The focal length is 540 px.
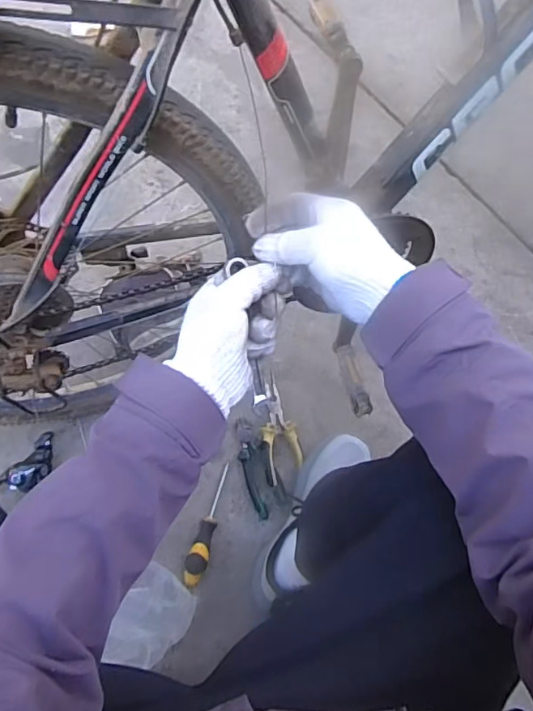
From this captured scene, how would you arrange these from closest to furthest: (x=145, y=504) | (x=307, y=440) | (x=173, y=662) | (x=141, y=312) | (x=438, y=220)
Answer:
(x=145, y=504)
(x=141, y=312)
(x=173, y=662)
(x=307, y=440)
(x=438, y=220)

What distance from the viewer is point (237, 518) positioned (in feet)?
2.99

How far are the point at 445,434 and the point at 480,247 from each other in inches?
29.16

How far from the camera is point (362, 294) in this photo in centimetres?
44.8

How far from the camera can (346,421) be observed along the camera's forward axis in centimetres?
93.6

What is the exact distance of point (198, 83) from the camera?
1111 millimetres

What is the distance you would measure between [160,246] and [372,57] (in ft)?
2.01

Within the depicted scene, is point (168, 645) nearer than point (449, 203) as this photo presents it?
Yes

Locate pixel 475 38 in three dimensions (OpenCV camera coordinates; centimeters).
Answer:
(20.3, -30.9, 52.9)

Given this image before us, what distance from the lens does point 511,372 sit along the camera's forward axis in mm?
408

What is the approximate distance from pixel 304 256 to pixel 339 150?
0.875 feet

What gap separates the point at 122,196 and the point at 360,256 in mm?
751

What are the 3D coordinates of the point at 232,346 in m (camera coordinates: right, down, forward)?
(-0.028, -0.008, 0.453)

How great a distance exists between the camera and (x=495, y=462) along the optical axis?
395 millimetres

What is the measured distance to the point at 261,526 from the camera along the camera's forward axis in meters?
0.91

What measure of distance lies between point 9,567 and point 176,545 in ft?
1.80

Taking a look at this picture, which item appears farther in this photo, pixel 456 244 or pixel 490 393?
pixel 456 244

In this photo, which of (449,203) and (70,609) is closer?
(70,609)

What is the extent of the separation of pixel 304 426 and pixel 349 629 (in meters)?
0.47

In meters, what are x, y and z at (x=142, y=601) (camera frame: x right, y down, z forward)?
(-0.178, 0.352, 0.777)

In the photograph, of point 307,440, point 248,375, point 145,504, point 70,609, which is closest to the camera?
point 70,609

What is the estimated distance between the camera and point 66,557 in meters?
0.37

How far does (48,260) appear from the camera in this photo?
21.16 inches
